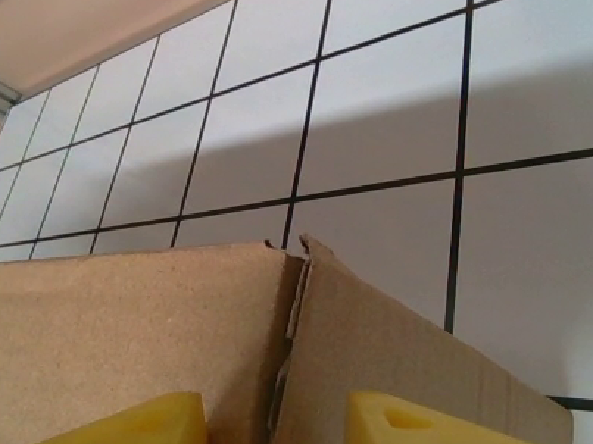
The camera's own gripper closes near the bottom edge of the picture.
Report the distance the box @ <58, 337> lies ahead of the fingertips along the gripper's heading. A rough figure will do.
4 centimeters.
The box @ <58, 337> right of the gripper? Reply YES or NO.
NO.
